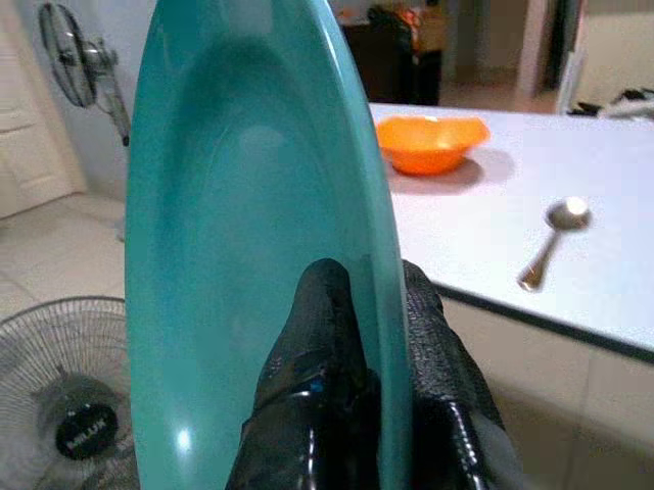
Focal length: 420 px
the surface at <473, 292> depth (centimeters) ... 37
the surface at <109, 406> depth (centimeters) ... 72
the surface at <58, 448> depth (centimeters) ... 67
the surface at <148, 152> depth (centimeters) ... 17
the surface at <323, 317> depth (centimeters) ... 7
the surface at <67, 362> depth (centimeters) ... 72
